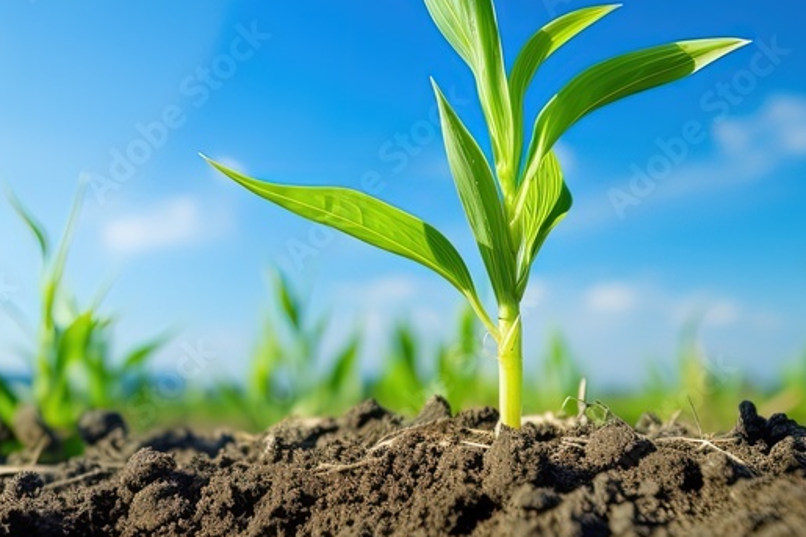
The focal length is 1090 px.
The real width of the plant stem seen at 509,364 is roughly 0.006 m.
The plant stem seen at 509,364 appears at a camera distance of 0.249 m.
